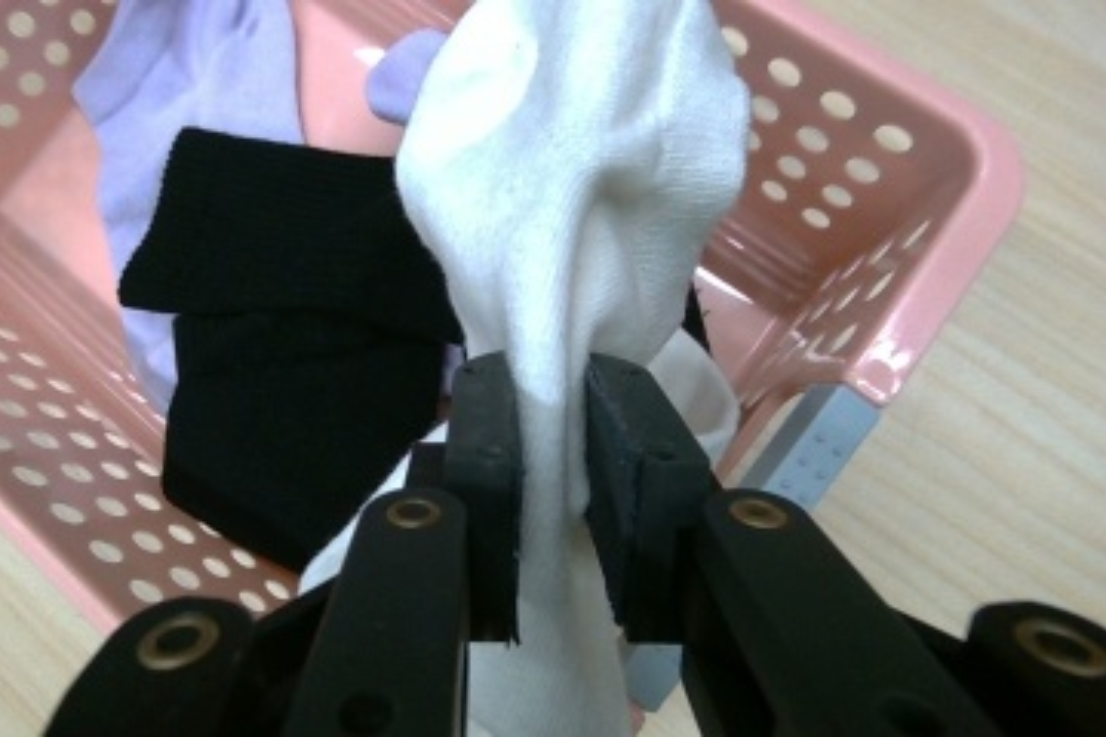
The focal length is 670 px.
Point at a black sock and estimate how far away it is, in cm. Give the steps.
Position in the image: (284, 370)
Opposite edges: (218, 533), (340, 153)
Size in the image = sqrt((340 - 218)^2 + (533 - 153)^2) = 399 px
Real size ≈ 13.6 cm
Distance = focal length * real size / size in the image = 670 * 13.6 / 399 = 22.8 cm
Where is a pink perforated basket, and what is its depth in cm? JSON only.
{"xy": [913, 185], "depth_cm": 16.3}
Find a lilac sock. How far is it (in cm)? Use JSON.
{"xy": [198, 72], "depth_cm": 25.6}
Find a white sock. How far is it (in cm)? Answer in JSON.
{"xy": [582, 170], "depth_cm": 9.1}
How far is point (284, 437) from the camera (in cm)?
20.5
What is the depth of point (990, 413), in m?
0.21
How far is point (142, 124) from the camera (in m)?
0.26
